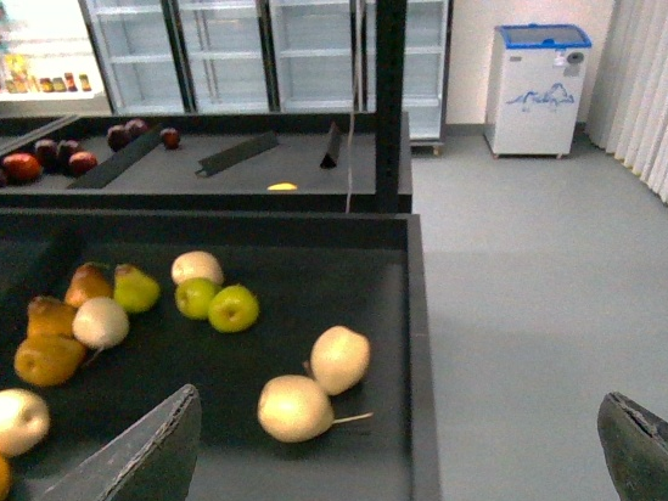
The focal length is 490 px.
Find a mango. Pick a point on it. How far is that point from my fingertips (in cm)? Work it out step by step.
Where the fingertips would meet: pixel (397, 406), depth ≈ 10.0 cm
Mango: pixel (49, 360), depth ≈ 67.9 cm
Ahead = object depth - fingertip depth = 67.9 - 10.0 = 57.9 cm
Right of the fingertips ≈ -44.6 cm
Down from the fingertips ≈ 6.6 cm
Distance = √(ahead² + right² + down²) = √(57.9² + (-44.6)² + 6.6²) = 73.4 cm
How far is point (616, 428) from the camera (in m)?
0.09
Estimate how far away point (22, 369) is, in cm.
67.9
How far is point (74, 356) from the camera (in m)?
0.71
